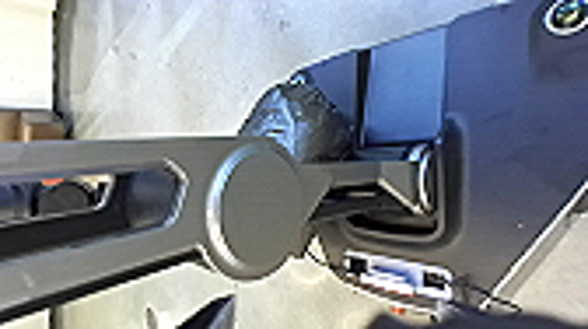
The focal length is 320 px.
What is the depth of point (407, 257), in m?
0.591
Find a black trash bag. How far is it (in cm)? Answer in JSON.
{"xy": [295, 117], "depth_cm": 56.0}
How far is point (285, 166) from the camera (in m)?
0.292
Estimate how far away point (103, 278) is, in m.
0.222
